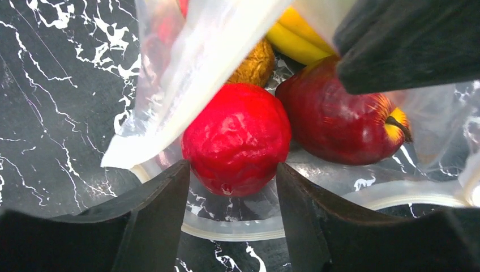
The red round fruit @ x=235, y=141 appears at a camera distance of 0.135 meters.
